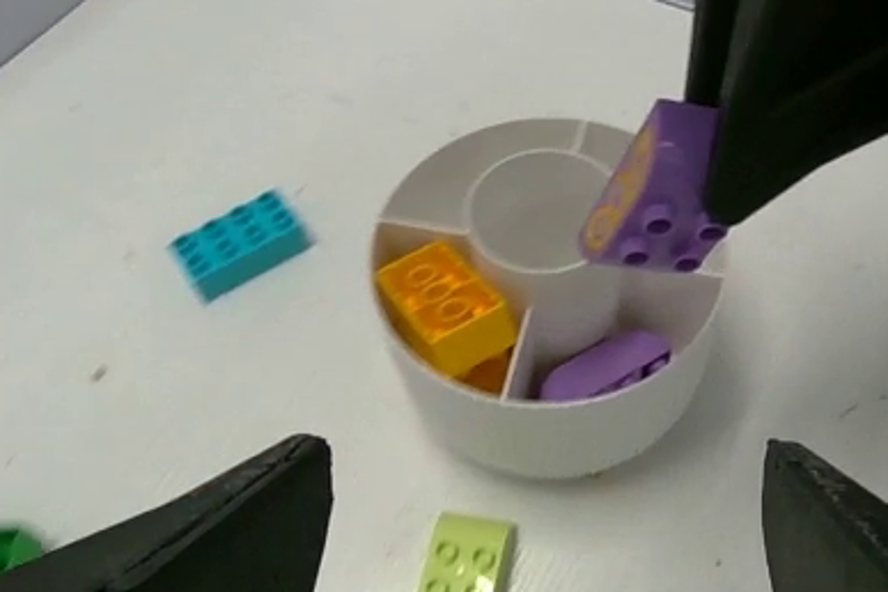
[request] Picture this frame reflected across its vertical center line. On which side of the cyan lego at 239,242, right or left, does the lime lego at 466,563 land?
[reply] left
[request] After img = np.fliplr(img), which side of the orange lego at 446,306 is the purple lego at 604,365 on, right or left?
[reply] left
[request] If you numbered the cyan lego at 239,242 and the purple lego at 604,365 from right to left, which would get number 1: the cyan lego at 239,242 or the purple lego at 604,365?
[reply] the purple lego
